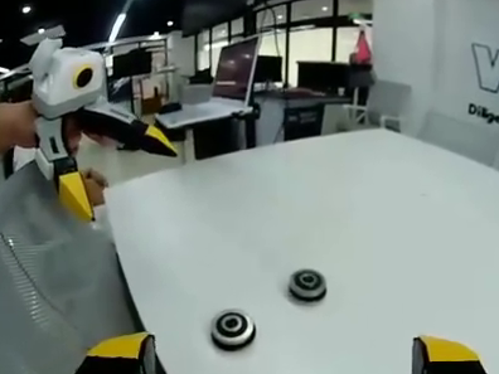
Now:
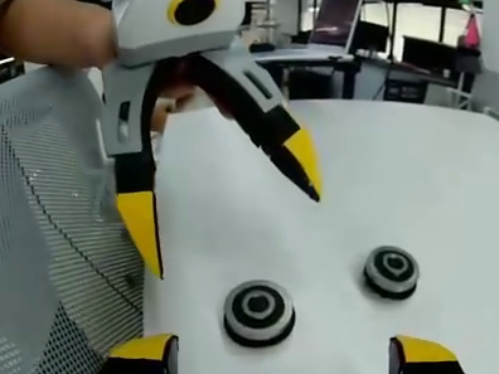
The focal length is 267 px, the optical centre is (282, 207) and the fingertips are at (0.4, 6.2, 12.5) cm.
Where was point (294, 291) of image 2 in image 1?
[248, 309]
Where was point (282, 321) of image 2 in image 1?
[248, 331]
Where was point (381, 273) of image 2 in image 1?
[300, 287]
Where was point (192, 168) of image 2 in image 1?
[133, 238]
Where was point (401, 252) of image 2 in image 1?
[311, 271]
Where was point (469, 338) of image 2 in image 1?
[380, 323]
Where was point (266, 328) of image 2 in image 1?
[239, 336]
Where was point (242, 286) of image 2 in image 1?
[219, 314]
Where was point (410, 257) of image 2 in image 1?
[318, 273]
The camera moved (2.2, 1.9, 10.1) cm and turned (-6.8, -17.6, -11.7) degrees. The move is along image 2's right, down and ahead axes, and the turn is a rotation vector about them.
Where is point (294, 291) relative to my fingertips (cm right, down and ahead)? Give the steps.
In image 1: (248, 309)
Lens distortion: too large to triangulate
Estimated depth ≈ 18.4 cm
Right of the camera ≈ 0.8 cm
Down from the camera ≈ 6.0 cm
From the fingertips = (right, down, depth) - fingertips = (0.8, 6.0, 18.4) - (0.4, 6.2, 12.5) = (0.4, -0.2, 5.9) cm
Would the fingertips close on that exact spot? no
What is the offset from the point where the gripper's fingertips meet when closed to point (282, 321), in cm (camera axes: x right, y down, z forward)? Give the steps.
In image 1: (248, 331)
Lens distortion: too large to triangulate
Estimated depth ≈ 14.7 cm
Right of the camera ≈ 0.0 cm
Down from the camera ≈ 6.7 cm
From the fingertips = (right, down, depth) - fingertips = (0.0, 6.7, 14.7) - (0.4, 6.2, 12.5) = (-0.4, 0.5, 2.2) cm
Would the fingertips close on that exact spot? no
